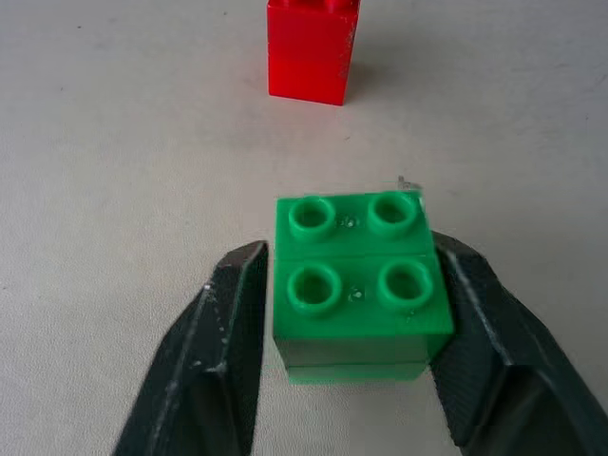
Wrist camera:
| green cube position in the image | <356, 286> |
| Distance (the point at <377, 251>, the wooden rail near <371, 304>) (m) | No wooden rail visible. |
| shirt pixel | No shirt in view. |
